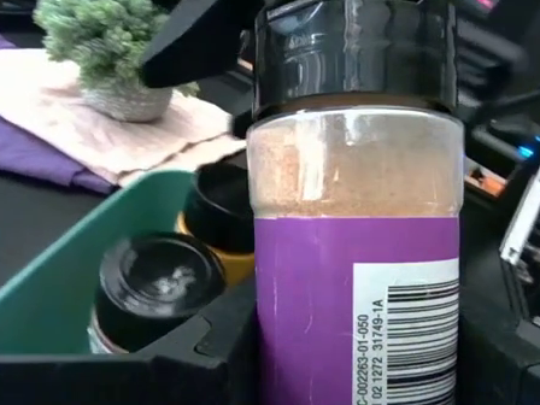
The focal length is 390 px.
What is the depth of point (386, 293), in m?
0.067
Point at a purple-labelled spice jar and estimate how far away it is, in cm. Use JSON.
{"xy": [356, 238], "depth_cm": 6.6}
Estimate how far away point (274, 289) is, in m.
0.073
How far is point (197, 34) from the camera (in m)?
0.143
